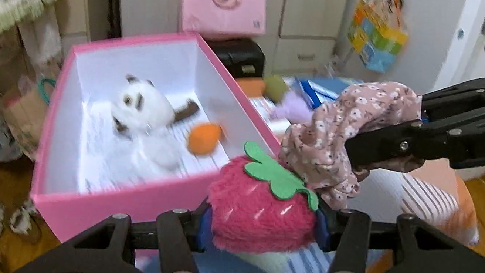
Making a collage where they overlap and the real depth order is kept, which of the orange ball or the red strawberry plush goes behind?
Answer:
The orange ball
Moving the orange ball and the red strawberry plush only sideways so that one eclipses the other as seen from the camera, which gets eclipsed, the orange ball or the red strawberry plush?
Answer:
The orange ball
